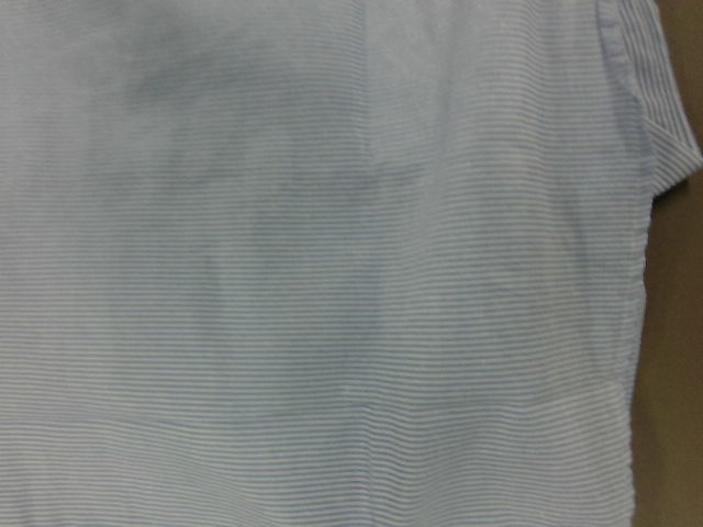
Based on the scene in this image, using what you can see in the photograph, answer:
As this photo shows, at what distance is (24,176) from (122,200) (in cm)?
5.4

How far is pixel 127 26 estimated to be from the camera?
243 mm

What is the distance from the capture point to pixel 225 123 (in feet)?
0.763

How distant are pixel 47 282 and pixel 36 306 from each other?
0.043 ft

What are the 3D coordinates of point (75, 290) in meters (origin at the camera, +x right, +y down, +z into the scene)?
(-0.131, 0.014, 0.240)

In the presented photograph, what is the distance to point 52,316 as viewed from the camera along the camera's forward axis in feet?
0.793

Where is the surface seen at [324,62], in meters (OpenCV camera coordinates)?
(-0.013, -0.091, 0.231)

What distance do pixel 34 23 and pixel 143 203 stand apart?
115 mm

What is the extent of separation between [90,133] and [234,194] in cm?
8.0

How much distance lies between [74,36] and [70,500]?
22.6 centimetres

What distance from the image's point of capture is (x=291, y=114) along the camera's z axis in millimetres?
229

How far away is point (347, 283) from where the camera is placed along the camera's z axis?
222 mm

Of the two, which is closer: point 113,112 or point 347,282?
point 347,282

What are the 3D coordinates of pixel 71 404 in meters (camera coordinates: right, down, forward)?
(-0.133, 0.068, 0.240)

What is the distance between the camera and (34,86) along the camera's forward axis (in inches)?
9.89

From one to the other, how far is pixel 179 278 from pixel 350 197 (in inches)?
3.42

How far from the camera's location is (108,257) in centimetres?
23.8

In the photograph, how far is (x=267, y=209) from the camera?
228 millimetres

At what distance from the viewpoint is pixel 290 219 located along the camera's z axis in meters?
0.227
